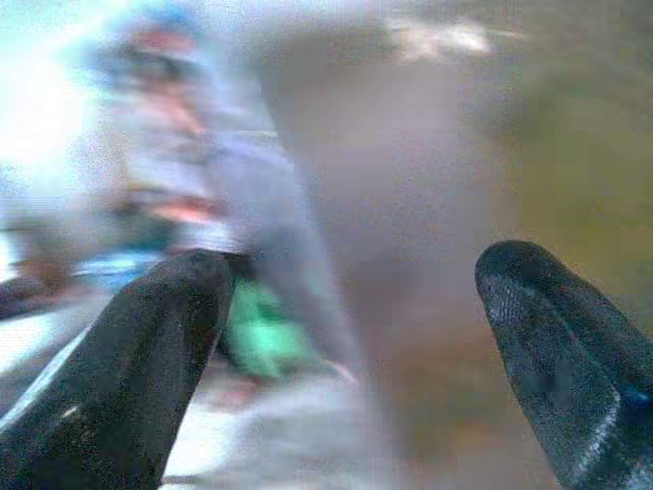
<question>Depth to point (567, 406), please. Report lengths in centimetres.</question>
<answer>6.8 cm</answer>
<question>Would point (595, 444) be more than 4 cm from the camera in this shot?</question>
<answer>Yes</answer>
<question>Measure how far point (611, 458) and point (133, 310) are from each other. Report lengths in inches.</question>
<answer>3.1 in</answer>
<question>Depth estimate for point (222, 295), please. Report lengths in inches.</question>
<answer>3.8 in</answer>
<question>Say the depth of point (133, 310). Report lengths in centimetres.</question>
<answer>7.0 cm</answer>
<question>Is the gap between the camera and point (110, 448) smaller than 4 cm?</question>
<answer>No</answer>
